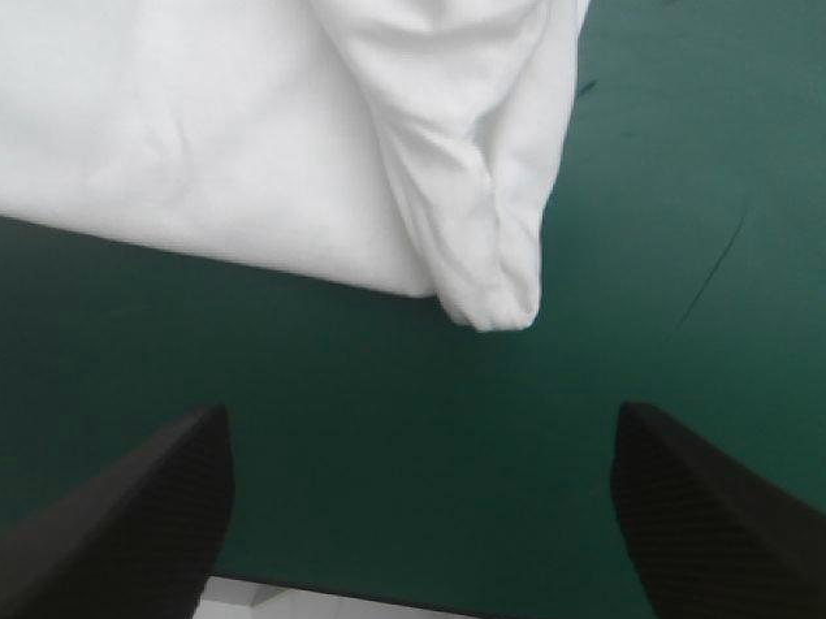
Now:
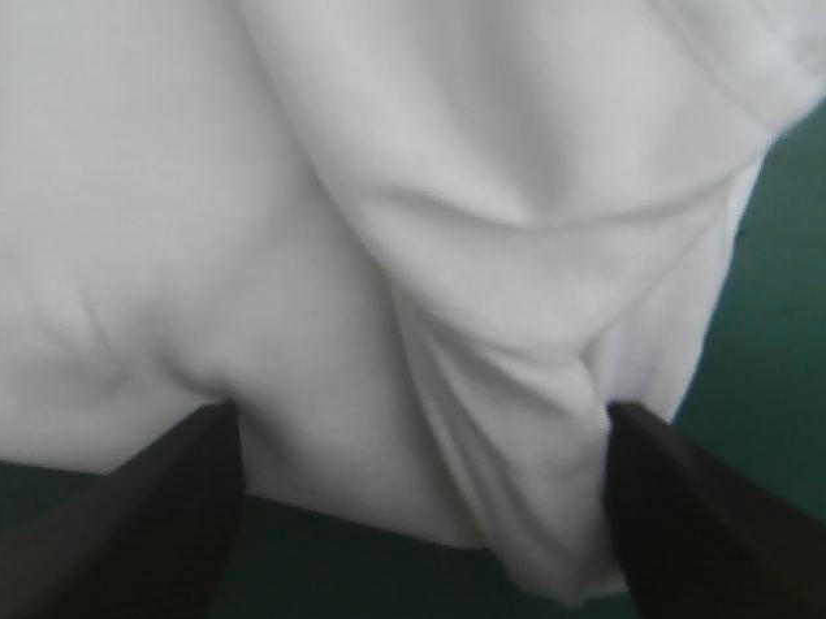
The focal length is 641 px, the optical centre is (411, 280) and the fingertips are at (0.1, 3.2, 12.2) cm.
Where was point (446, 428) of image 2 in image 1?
[402, 192]
